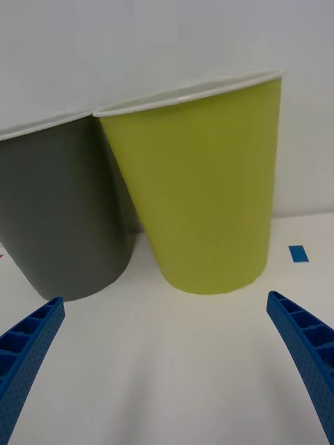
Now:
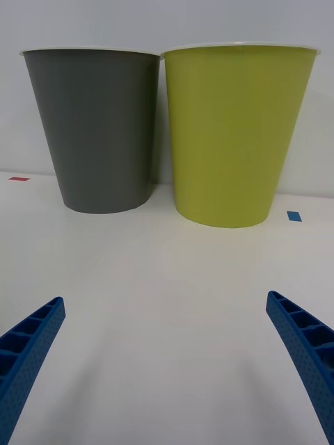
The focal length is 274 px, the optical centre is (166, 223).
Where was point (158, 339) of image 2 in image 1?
out of view
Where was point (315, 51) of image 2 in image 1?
[280, 78]
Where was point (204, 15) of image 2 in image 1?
[141, 47]
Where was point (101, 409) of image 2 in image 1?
out of view
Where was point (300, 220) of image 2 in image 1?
[306, 258]
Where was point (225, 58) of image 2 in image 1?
[166, 119]
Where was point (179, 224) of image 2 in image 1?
[166, 297]
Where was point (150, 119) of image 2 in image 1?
[107, 183]
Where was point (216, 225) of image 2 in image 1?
[208, 291]
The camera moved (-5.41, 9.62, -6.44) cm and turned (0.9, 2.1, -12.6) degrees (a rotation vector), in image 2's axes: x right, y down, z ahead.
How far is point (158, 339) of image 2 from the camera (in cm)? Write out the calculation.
Match in image 1: out of view, so can't triangulate
Depth: about 22.6 cm
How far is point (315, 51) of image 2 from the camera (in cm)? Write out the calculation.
Match in image 1: (280, 78)
Lens distortion: small
Without the rotation = (280, 78) rotated by (-0.9, -2.1, 12.6) degrees = (295, 112)
Parallax in y = 112 - 51 = 61 px
Pixels from centre = 112 - 223 = -111 px
Depth = (focal length * move down - pixels from centre * move ahead) / parallax = (274 * 9.62 - (-111) * (-6.44)) / 61 = (2635.88 - 714.84) / 61 = 1921.04 / 61 = 31.5 cm
